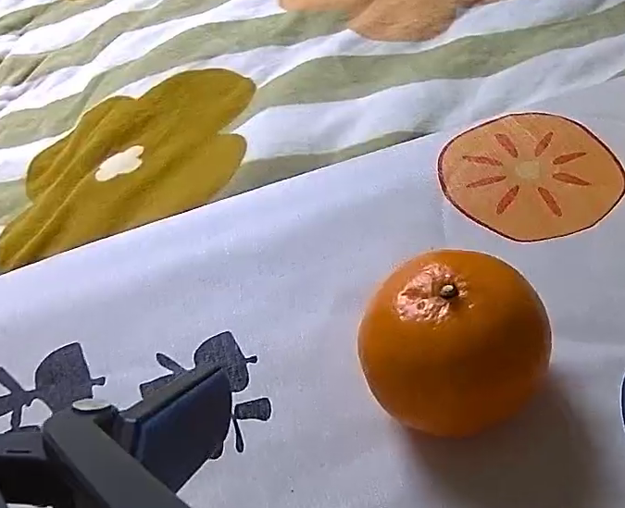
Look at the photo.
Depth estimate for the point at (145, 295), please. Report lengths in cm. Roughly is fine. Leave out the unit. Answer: 29
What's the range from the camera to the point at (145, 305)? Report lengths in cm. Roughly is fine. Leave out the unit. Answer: 28
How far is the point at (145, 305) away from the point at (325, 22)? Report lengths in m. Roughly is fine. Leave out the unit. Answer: 0.55
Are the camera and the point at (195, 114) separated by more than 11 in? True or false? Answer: True.
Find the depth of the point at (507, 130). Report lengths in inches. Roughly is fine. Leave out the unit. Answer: 13
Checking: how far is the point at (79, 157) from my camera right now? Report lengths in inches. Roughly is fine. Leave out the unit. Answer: 26
